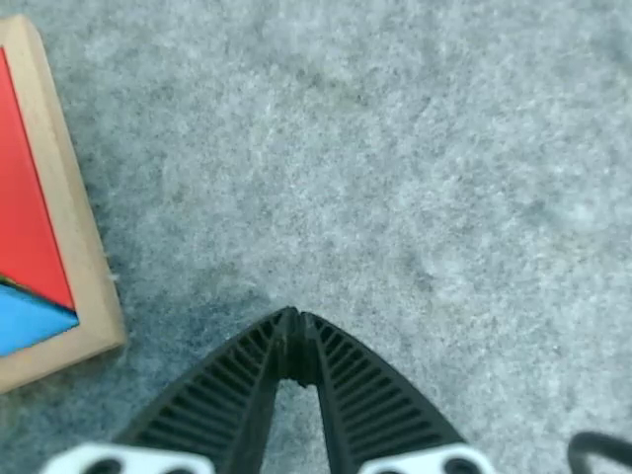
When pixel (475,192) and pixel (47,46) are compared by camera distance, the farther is pixel (47,46).
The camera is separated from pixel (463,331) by 0.13 m.
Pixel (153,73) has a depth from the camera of 0.16 m.
